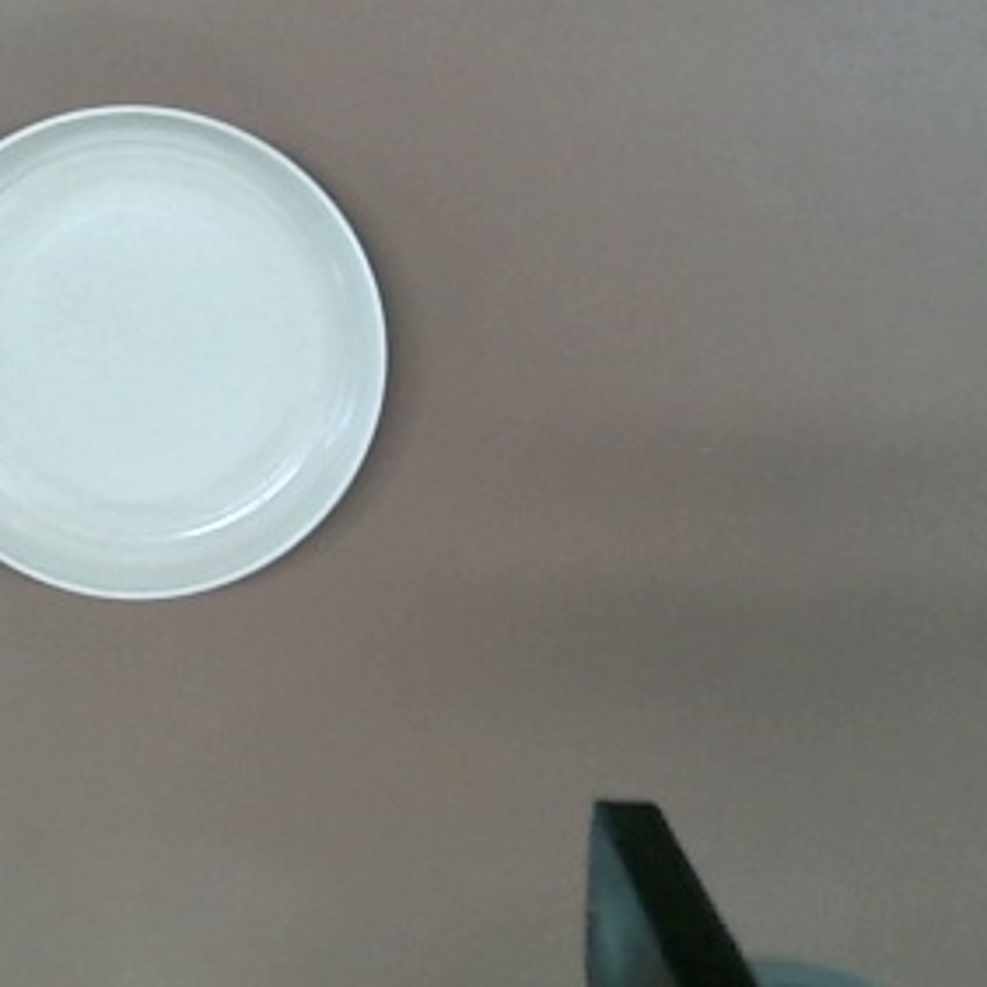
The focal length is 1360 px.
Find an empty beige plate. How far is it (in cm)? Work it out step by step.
Position in the image: (134, 355)
Opposite edges: (134, 106), (134, 600)
Span in the image = 600 − 106 = 494 px
Real span ≈ 20.0 cm
Depth = focal length × real span / span in the image = 1360 × 20.0 / 494 = 55.1 cm
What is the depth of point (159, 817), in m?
0.59
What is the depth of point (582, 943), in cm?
60.2
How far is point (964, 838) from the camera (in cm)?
59.9
